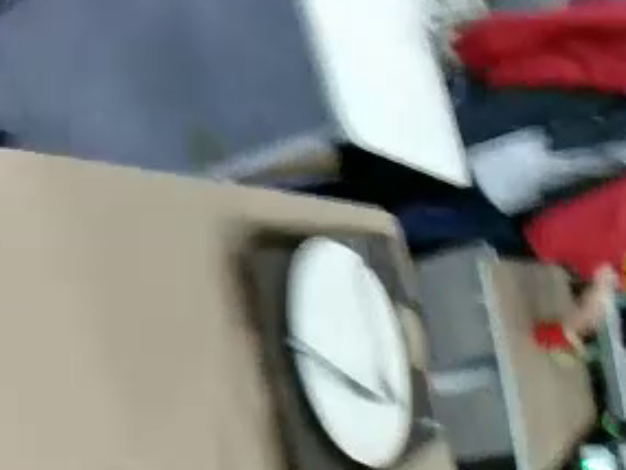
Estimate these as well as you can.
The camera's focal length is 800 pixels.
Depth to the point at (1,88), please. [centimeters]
165.8 cm.
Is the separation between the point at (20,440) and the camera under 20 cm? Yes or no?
No.
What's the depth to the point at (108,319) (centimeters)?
59.0 cm.
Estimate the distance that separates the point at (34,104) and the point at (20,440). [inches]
55.4 in.
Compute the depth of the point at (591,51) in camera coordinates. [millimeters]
1813 mm.
